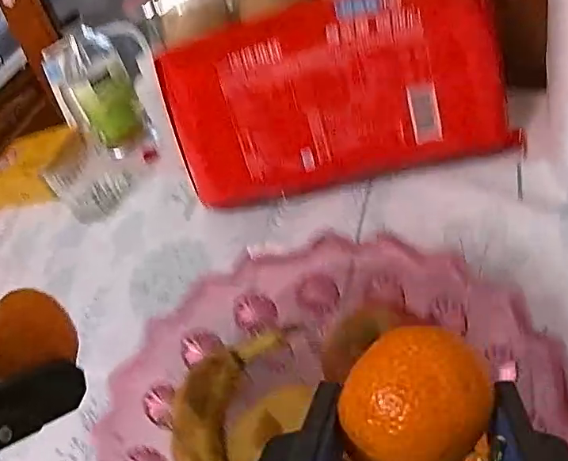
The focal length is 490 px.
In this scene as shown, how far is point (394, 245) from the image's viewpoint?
27.9 centimetres

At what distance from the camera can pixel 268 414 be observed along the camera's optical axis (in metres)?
0.247

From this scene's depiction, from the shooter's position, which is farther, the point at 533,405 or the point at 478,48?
the point at 478,48

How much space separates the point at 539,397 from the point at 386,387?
154mm

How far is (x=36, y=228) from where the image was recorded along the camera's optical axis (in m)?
0.584

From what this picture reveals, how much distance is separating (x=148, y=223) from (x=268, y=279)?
0.756 feet

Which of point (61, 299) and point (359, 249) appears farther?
point (61, 299)

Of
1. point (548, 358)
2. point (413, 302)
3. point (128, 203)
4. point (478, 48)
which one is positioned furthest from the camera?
point (128, 203)

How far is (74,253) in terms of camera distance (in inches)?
20.16

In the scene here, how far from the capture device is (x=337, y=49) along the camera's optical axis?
0.353 m

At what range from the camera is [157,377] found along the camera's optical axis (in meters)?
0.295

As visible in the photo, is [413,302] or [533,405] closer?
[533,405]

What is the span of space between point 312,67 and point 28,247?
0.430 metres

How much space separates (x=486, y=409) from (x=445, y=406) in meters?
0.013

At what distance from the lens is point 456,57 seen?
34.4 cm

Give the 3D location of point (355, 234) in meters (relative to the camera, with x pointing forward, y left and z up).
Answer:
(0.388, -0.057, -0.004)

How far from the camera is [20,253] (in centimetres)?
56.3

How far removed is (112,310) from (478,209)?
33.5 cm

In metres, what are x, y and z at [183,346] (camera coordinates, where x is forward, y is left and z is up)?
(0.305, 0.068, -0.073)

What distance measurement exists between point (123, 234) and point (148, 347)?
227mm

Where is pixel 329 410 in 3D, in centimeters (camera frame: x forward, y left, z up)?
(10.4, -0.9, -4.0)

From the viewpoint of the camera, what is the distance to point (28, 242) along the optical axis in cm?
57.2

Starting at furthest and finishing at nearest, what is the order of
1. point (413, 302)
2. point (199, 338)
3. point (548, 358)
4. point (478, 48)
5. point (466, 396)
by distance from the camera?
point (478, 48)
point (199, 338)
point (413, 302)
point (548, 358)
point (466, 396)
